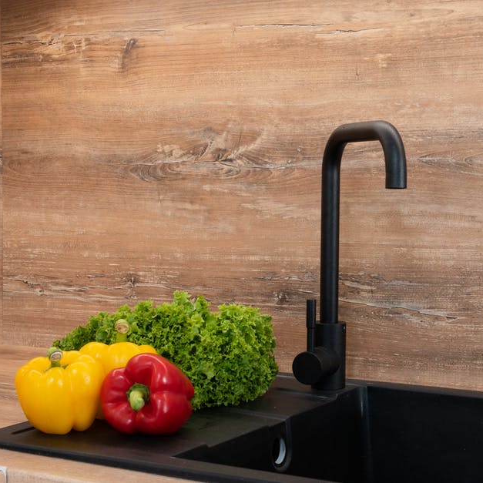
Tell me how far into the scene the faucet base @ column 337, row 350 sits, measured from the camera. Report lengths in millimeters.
1554

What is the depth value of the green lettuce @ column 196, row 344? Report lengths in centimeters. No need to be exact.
145

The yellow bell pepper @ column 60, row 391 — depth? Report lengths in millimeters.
1335

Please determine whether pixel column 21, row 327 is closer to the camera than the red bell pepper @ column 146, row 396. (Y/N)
N.

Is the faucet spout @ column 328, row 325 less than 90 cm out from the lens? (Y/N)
N.

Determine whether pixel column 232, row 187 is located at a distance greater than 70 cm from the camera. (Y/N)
Y.

